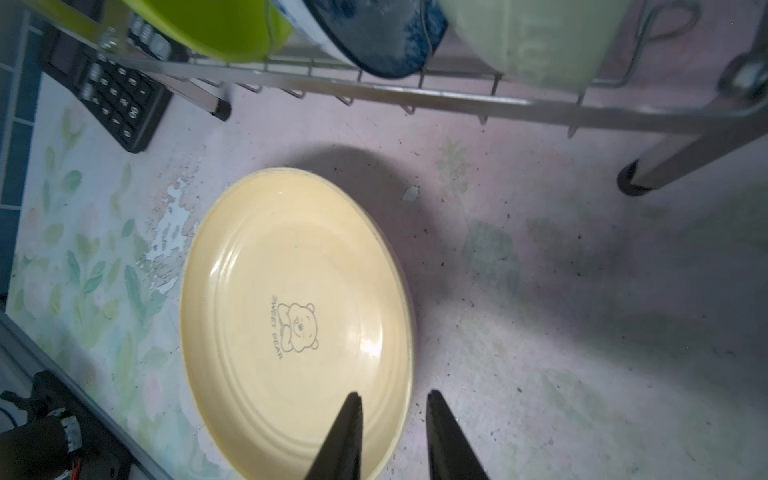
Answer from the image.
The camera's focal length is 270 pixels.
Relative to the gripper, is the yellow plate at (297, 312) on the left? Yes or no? yes
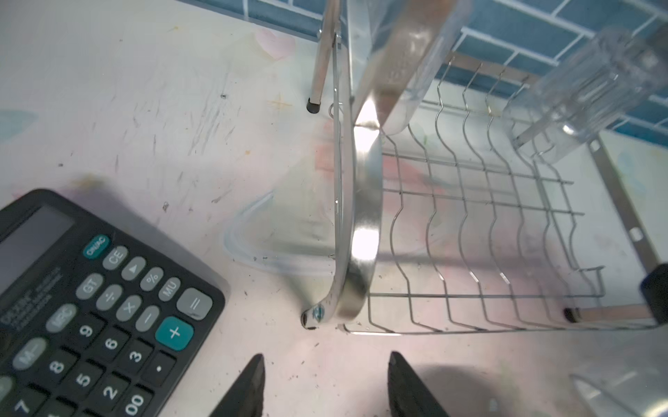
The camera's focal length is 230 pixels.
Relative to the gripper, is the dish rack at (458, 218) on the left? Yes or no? no
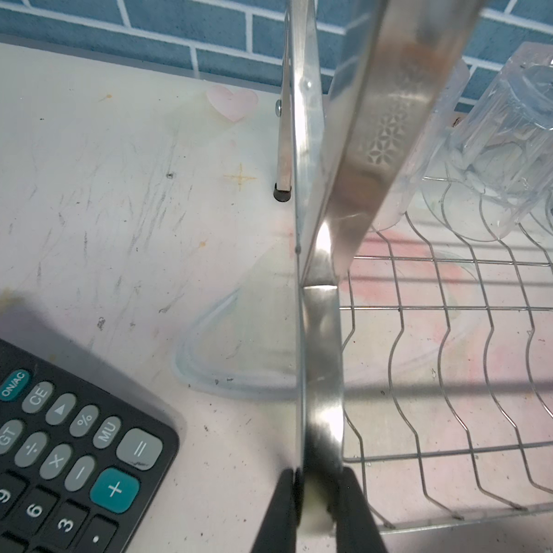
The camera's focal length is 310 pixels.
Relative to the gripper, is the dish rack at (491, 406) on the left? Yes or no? no
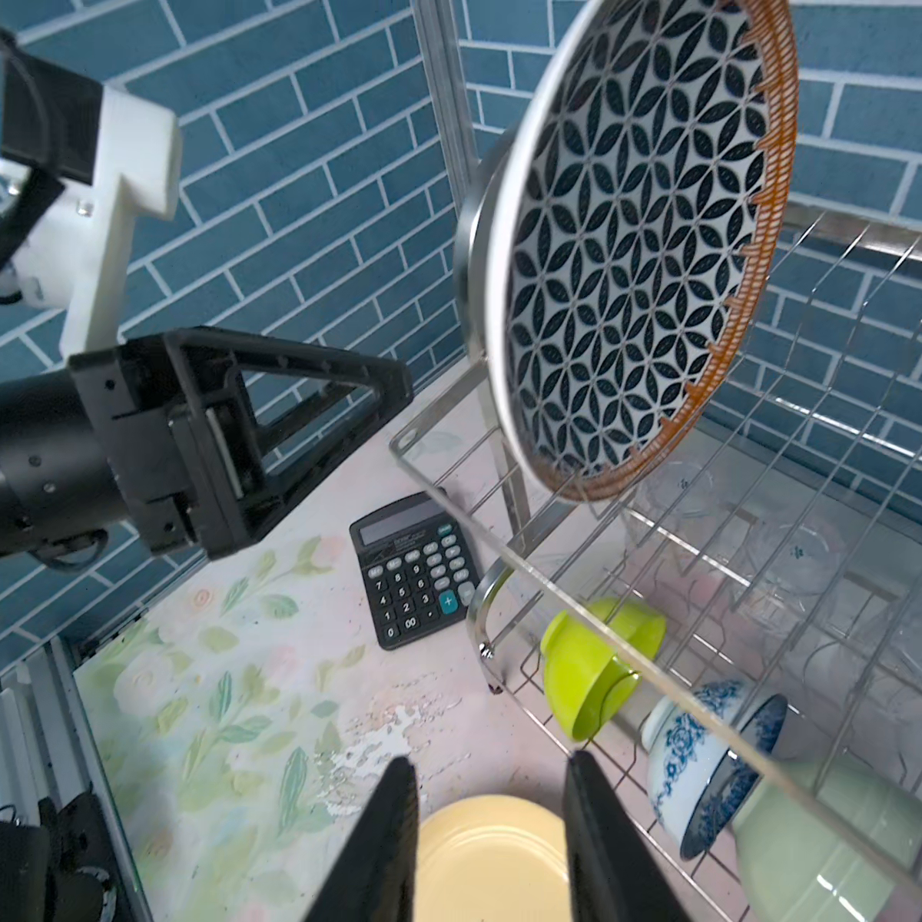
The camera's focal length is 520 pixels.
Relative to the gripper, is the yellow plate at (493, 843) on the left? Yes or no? no
